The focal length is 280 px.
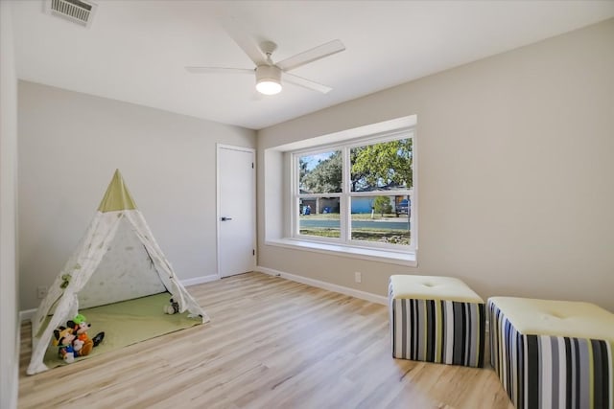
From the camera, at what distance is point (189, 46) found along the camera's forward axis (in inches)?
90.7

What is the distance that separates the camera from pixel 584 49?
211 cm

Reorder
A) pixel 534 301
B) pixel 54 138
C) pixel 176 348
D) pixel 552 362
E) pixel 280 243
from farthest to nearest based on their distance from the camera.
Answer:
pixel 280 243 → pixel 54 138 → pixel 176 348 → pixel 534 301 → pixel 552 362

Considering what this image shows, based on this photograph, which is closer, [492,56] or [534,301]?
[534,301]

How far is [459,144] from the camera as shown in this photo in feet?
8.87

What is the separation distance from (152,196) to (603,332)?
433cm

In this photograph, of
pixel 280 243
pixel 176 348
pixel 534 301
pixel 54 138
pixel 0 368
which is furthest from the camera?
pixel 280 243

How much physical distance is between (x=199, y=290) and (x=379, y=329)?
2.45 m

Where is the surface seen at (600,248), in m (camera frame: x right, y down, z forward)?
(2.13, 0.32, 2.06)

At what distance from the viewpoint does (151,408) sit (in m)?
1.66

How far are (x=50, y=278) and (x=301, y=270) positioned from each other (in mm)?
2948

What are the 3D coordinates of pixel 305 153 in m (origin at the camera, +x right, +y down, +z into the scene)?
(-0.02, -0.86, 4.80)

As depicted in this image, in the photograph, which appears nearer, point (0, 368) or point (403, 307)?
point (0, 368)

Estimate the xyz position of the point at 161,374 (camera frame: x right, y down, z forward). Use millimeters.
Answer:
(-1026, 1198, 2006)

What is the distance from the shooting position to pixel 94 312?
3098 mm

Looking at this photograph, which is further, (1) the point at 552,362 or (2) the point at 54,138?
(2) the point at 54,138

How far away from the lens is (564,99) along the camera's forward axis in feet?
7.16

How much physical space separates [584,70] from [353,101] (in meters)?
2.09

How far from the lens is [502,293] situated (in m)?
2.46

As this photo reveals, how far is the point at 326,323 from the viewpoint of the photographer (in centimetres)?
282

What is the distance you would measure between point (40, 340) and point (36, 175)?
177 cm

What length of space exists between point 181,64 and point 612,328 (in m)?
3.59

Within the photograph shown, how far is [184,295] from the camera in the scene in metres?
2.88
